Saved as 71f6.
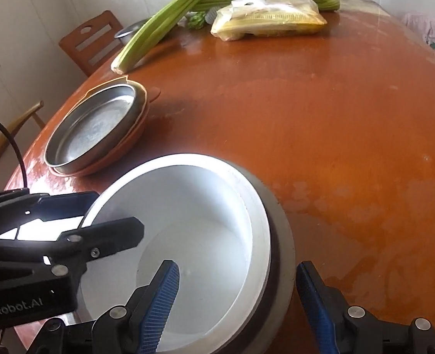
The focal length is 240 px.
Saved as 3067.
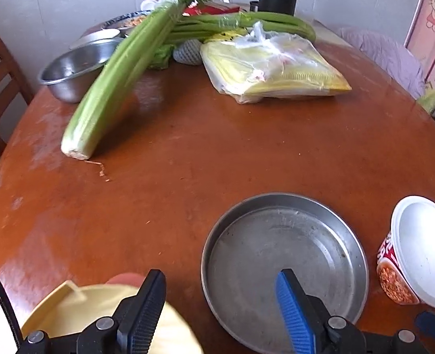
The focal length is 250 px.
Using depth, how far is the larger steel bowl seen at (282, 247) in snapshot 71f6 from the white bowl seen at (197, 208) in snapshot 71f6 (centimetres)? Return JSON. {"result_cm": 6.6}
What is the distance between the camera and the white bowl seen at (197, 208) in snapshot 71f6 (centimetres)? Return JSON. {"result_cm": 15.1}
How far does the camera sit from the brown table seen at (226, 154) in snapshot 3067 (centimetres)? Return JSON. {"result_cm": 27.3}
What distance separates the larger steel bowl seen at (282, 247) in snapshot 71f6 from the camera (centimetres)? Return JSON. {"result_cm": 10.1}
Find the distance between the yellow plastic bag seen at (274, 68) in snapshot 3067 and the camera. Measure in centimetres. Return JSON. {"result_cm": 30.0}
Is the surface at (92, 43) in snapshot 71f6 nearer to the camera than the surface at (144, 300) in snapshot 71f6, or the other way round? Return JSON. {"result": "surface at (144, 300) in snapshot 71f6"}
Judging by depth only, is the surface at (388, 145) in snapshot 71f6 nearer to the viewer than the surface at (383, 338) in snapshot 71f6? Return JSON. {"result": false}
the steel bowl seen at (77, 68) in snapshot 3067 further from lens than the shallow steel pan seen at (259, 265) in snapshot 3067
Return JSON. {"result": true}
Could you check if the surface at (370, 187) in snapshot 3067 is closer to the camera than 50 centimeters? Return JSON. {"result": true}
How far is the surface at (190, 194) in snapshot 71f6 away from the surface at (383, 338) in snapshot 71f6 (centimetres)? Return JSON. {"result_cm": 12.5}
